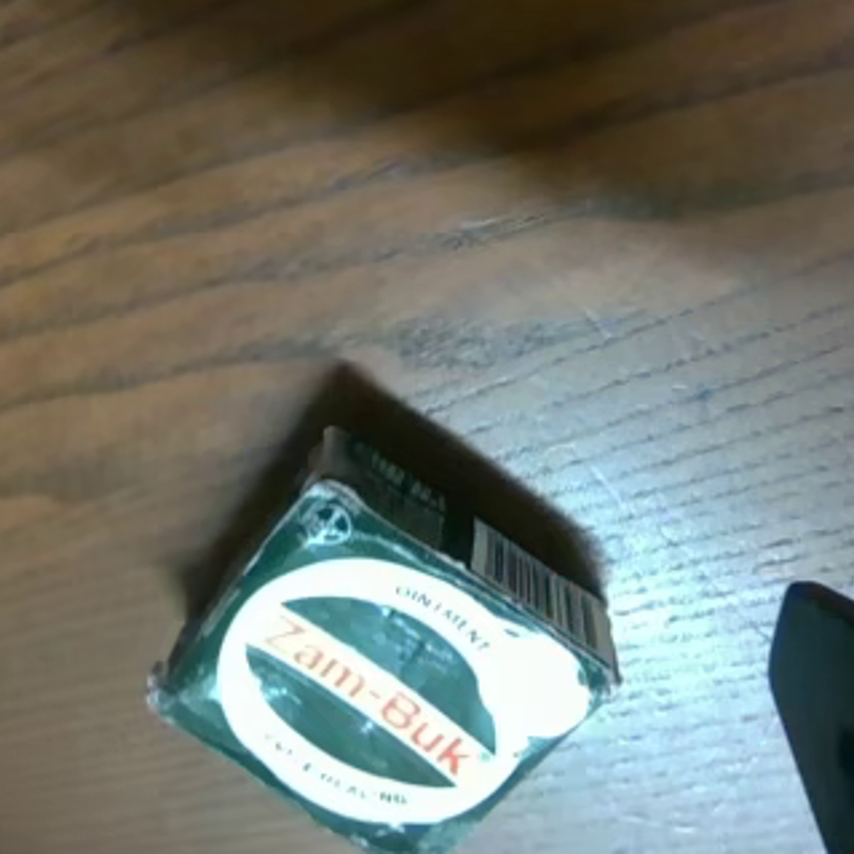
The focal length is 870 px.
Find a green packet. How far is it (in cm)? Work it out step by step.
Position in the image: (392, 665)
Endpoints: (241, 565), (537, 763)
Size in pixels = √((537 - 241)² + (763 - 565)²) = 356 px
Actual size ≈ 6.2 cm
Depth = focal length × actual size / size in pixels = 870 × 6.2 / 356 = 15.2 cm
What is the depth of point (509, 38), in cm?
13.8
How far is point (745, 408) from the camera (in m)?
0.148
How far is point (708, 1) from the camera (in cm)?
13.1
